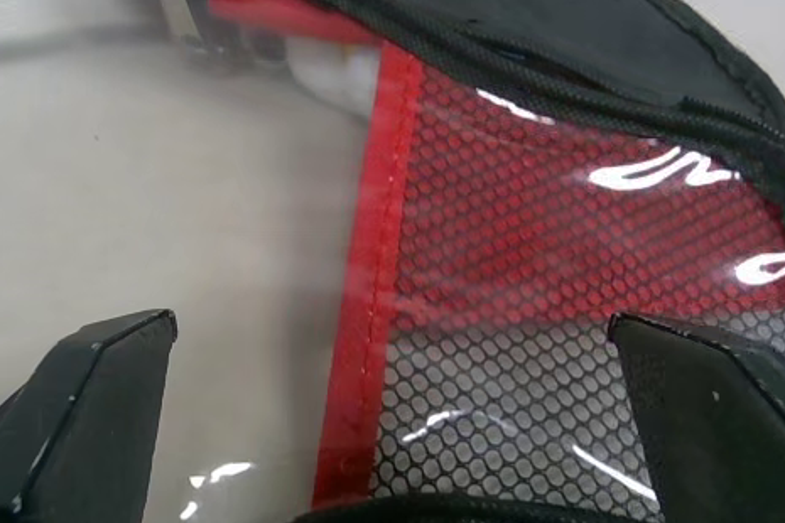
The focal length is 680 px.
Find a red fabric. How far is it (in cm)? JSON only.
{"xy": [353, 392], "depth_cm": 14.3}
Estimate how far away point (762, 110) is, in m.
0.228
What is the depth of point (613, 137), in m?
0.176
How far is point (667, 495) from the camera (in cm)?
8.6
